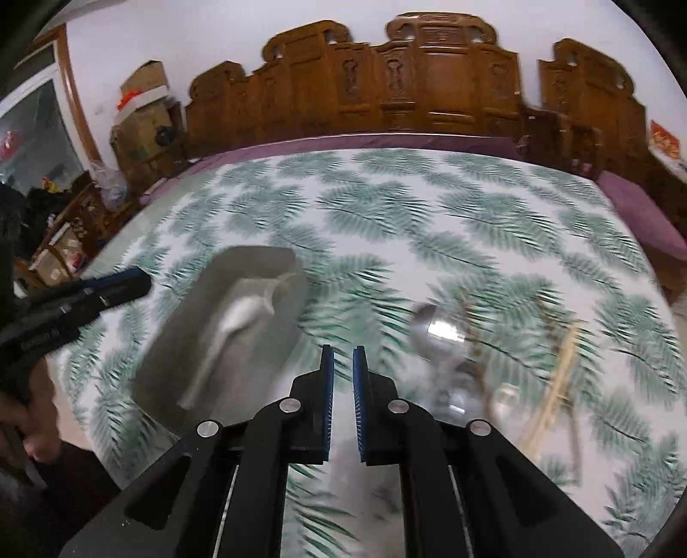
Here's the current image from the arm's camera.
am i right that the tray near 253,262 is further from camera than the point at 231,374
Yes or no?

yes

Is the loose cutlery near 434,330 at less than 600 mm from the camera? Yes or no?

yes

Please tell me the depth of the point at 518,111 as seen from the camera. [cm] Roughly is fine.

78 cm

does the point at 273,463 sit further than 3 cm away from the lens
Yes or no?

yes

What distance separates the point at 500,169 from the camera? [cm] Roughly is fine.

45 cm

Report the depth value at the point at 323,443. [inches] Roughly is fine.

3 in

